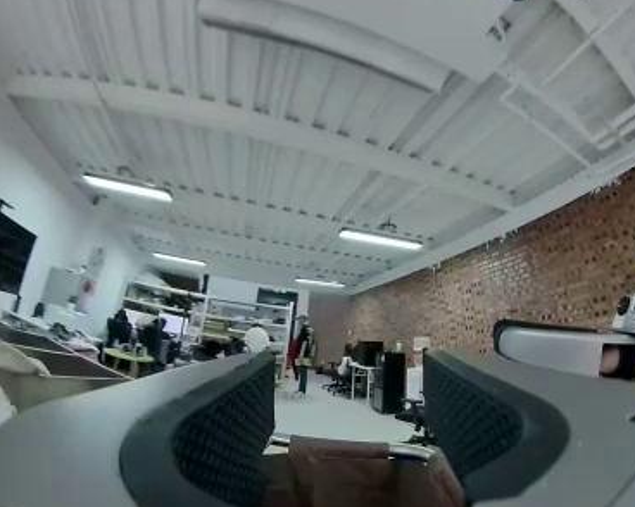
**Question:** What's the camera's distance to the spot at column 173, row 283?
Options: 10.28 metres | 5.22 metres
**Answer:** 5.22 metres

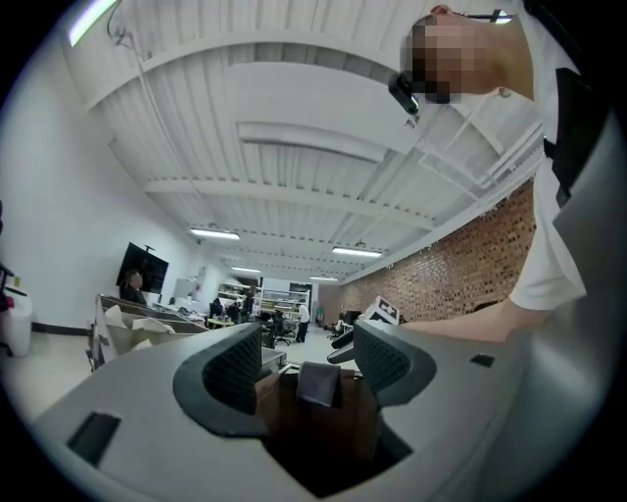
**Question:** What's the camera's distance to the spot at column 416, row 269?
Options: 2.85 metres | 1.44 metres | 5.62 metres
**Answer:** 2.85 metres

